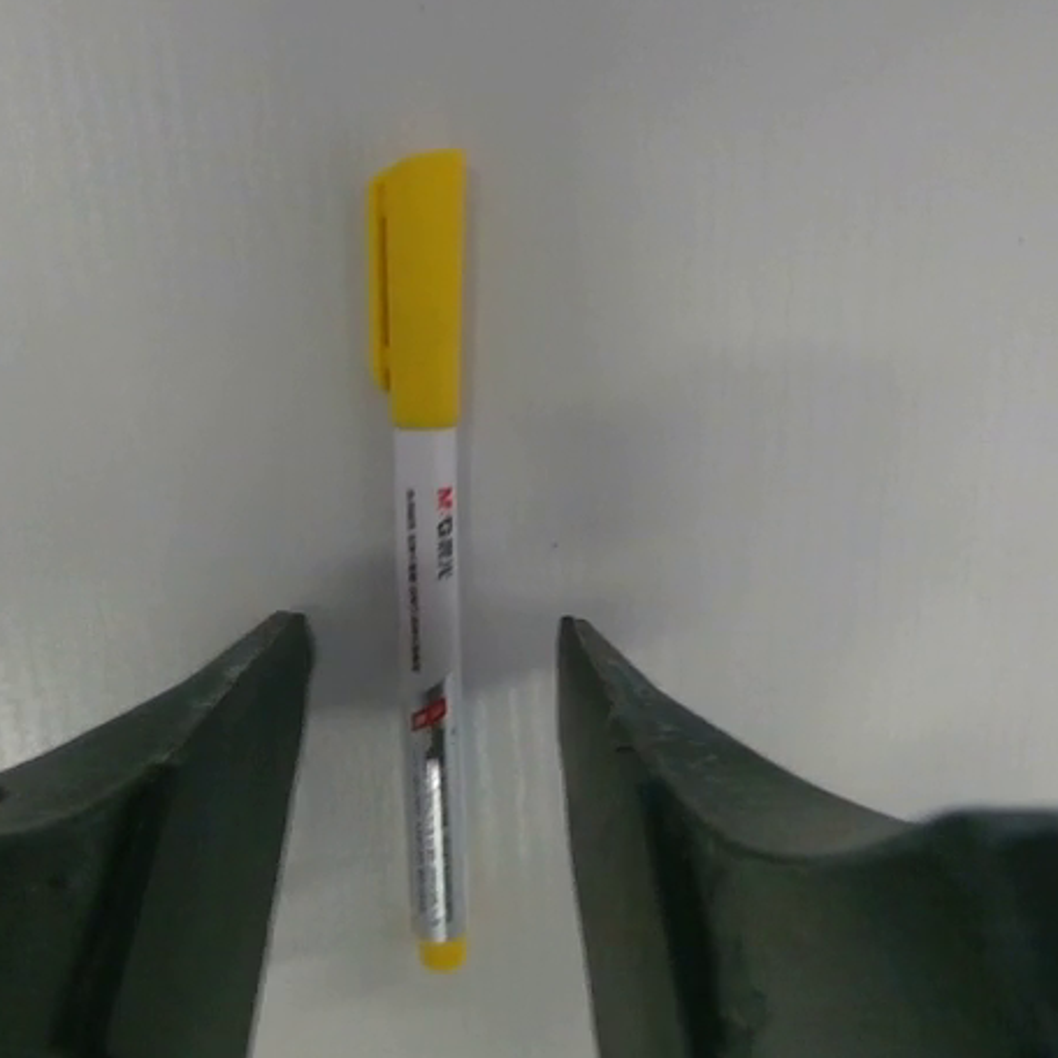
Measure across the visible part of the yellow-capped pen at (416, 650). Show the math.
Real span ≈ 13.4 cm
Edges: (415, 156), (417, 938)
Apparent span = √((417 − 415)² + (938 − 156)²) = 782 px
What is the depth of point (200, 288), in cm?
13.9
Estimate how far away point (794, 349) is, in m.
0.17
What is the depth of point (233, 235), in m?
0.14
